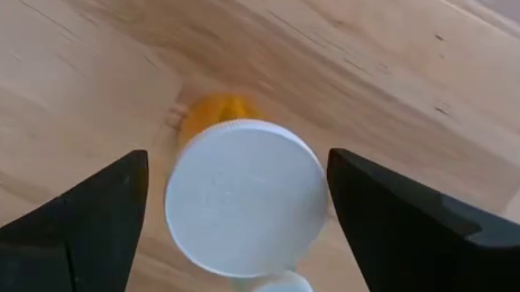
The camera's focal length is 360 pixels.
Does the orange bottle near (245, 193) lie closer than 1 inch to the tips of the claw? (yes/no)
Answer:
yes
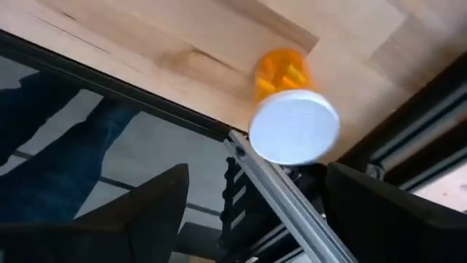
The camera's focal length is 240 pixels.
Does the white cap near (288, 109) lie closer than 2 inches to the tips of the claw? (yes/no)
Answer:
yes
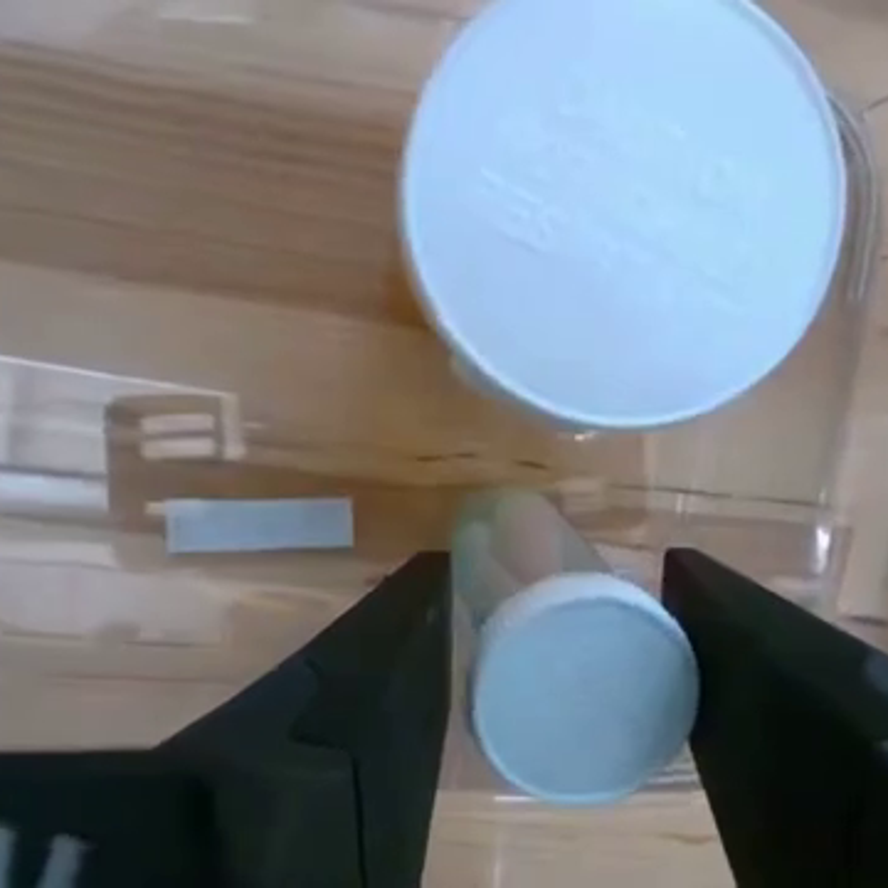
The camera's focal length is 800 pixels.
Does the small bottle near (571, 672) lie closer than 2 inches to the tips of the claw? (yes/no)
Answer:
yes
